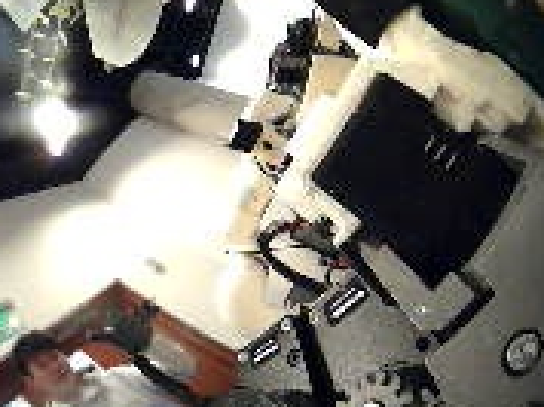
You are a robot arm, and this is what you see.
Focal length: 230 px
Taking the spot at (x=47, y=313) as the reference, the spot at (x=132, y=96) is farther away by 156 cm.
Relative to the camera, the spot at (x=111, y=151) sits at a depth of 255 cm.
The spot at (x=47, y=313) and the spot at (x=62, y=249) sit about 68 cm from each other.
In camera coordinates, the spot at (x=123, y=172) has a depth of 243 cm.
The spot at (x=166, y=111) lies at roughly 258 cm from the camera.
